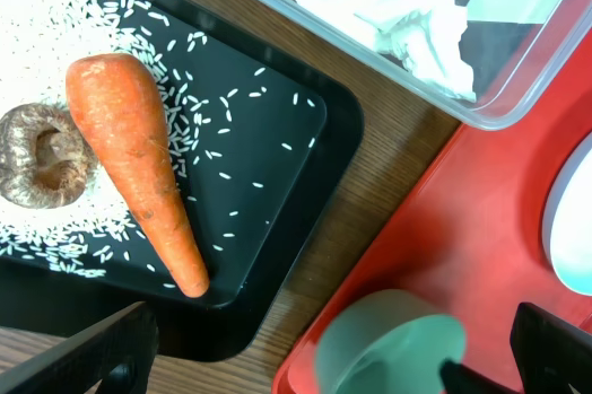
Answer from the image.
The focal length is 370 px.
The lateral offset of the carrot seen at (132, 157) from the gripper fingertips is 9.7 cm to the left.
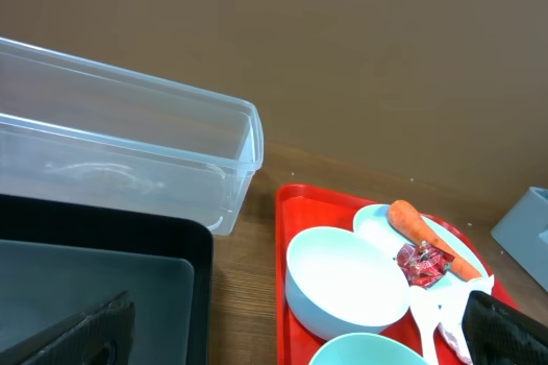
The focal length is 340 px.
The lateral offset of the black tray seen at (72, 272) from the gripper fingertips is 18.5 cm to the left.
